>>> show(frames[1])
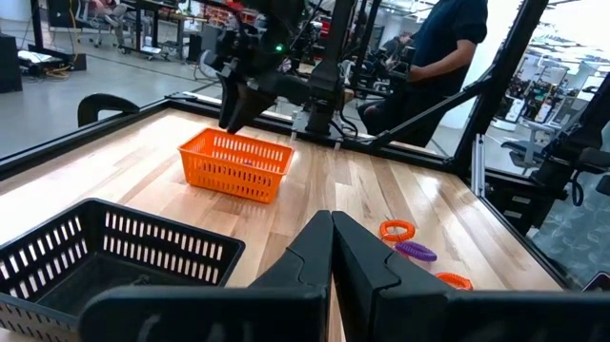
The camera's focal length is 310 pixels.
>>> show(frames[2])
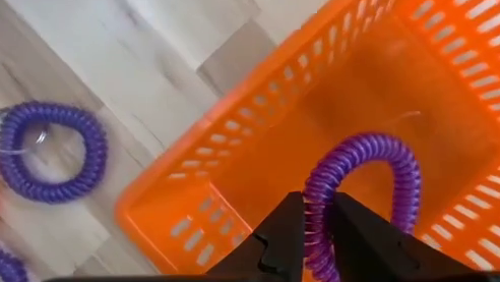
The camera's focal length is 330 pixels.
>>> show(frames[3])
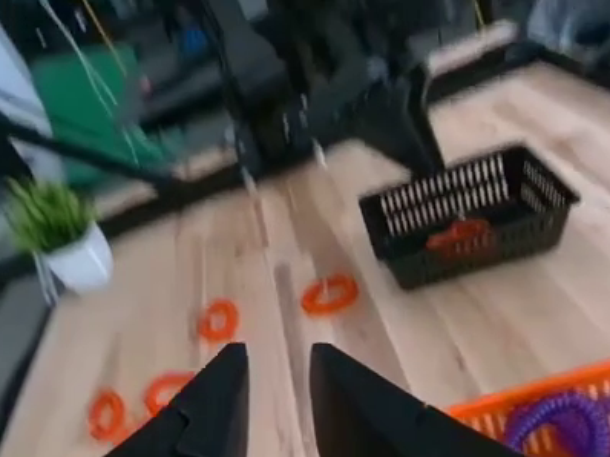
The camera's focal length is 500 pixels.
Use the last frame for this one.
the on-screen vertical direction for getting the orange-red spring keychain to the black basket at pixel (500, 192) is up
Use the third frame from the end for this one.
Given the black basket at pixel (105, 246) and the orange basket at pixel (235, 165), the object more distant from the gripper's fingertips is the orange basket.
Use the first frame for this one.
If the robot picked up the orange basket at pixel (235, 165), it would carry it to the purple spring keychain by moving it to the right in the frame.
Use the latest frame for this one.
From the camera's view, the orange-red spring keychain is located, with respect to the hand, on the right.
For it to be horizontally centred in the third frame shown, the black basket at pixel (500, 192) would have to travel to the left.
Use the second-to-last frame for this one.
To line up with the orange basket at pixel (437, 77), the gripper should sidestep right.
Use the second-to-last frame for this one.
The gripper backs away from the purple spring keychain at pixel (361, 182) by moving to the left.
